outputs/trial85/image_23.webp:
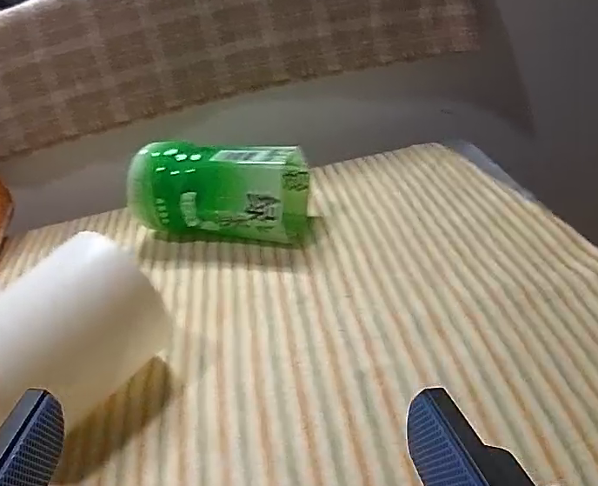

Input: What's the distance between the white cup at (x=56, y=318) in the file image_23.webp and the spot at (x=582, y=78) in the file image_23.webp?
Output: Looks like 22.0 inches.
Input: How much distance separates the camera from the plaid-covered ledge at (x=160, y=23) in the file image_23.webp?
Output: About 16.2 inches from the camera.
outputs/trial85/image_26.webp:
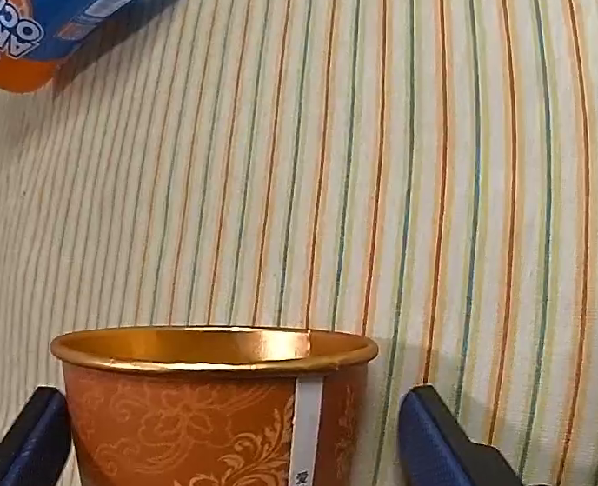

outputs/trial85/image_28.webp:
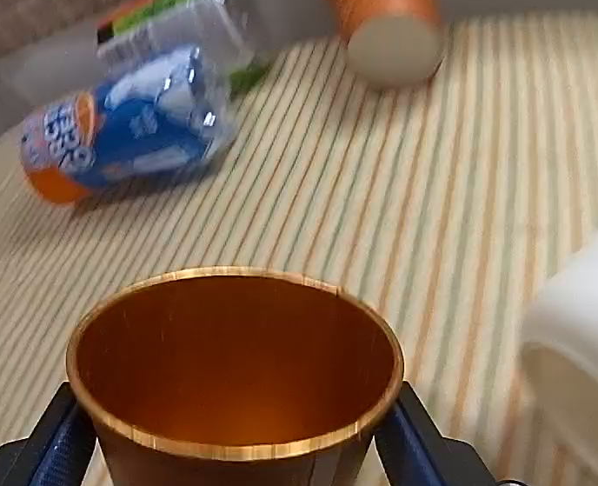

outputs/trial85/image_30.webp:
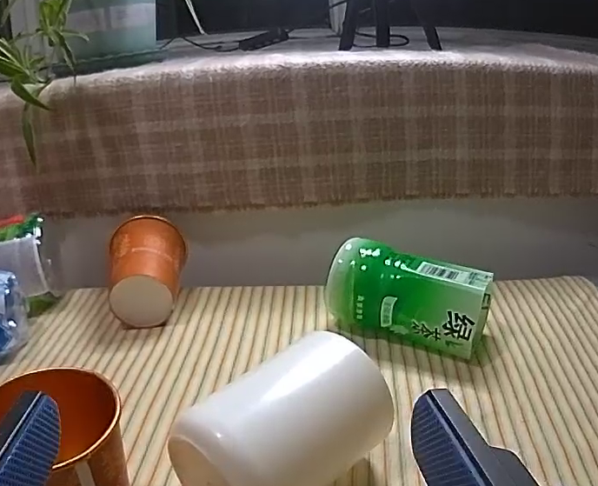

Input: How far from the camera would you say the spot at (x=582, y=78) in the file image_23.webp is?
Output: I'd estimate 20.2 inches.
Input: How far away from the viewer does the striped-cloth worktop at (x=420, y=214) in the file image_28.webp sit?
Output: About 9.0 inches from the camera.
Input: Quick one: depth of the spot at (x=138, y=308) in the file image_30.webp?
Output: The spot at (x=138, y=308) in the file image_30.webp sits about 15.9 inches away.
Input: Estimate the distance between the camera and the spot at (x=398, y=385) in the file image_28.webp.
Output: The spot at (x=398, y=385) in the file image_28.webp sits about 4.1 inches away.
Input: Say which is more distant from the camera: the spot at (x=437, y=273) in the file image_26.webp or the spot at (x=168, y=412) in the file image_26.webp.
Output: I think the spot at (x=437, y=273) in the file image_26.webp.
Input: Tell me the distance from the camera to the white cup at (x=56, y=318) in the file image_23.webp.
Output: Depth: 8.1 inches.
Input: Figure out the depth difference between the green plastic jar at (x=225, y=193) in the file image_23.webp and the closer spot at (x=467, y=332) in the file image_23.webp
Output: Depth difference is 3.2 inches.
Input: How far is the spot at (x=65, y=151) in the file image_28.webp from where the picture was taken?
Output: That's 11.2 inches.
